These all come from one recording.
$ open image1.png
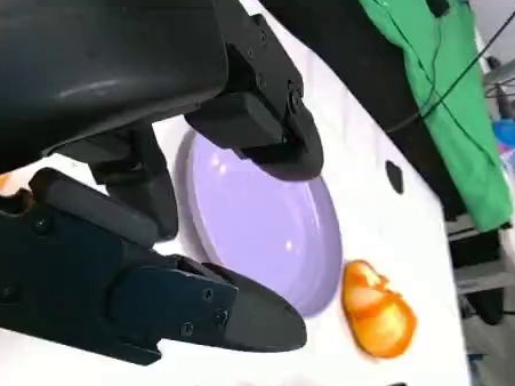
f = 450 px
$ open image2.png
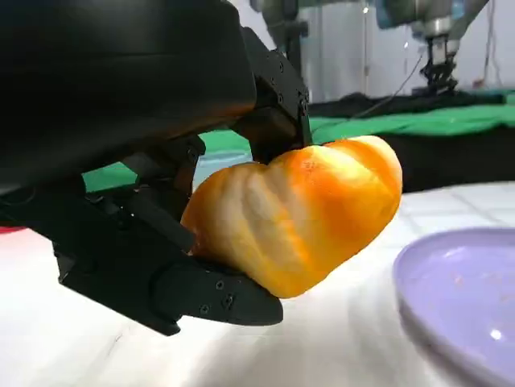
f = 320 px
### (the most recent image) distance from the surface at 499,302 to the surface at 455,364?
about 75 mm

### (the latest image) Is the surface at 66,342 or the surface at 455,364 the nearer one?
the surface at 455,364

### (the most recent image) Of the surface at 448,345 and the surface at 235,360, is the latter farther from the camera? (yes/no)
yes

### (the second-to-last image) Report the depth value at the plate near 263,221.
about 409 mm

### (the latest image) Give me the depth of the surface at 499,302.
about 224 mm

